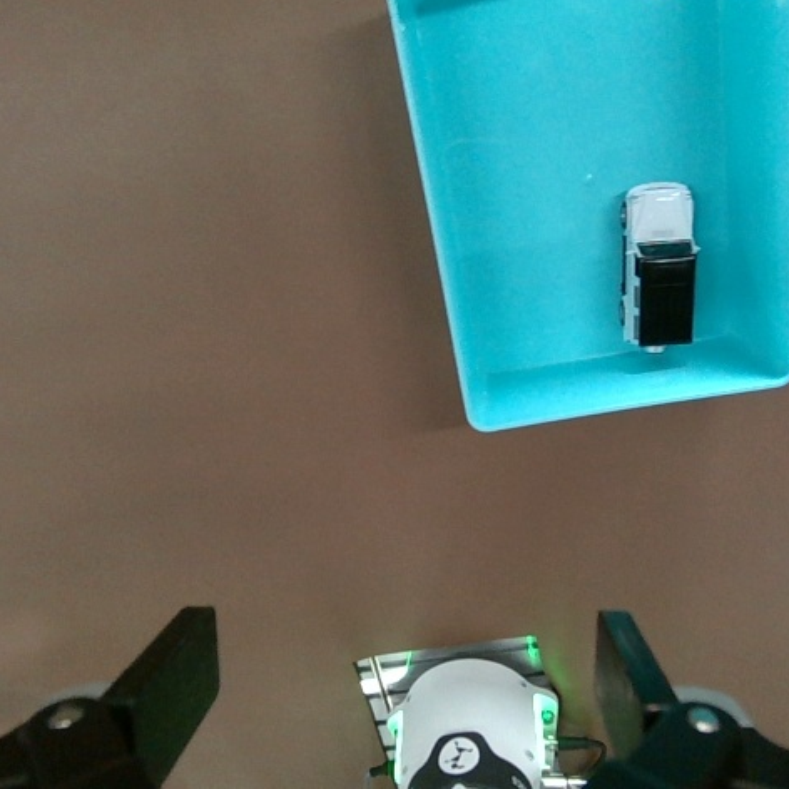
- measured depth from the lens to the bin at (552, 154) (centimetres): 51.3
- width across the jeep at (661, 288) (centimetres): 5.5
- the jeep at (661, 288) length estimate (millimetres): 130
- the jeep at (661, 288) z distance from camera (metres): 0.497
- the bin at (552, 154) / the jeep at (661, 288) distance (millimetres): 137
